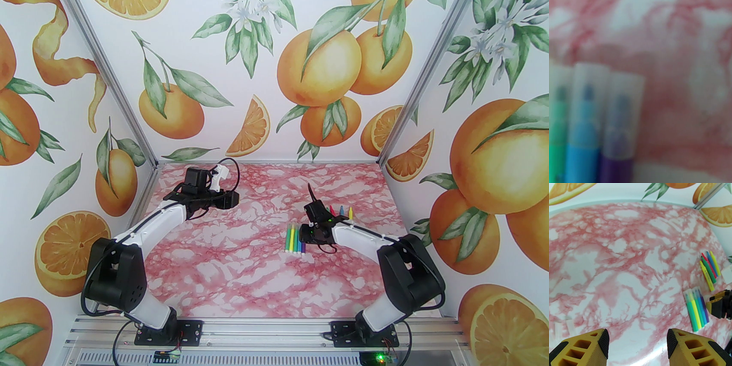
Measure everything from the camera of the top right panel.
The estimated length of the pen caps at (584, 89) is 3.7 cm.
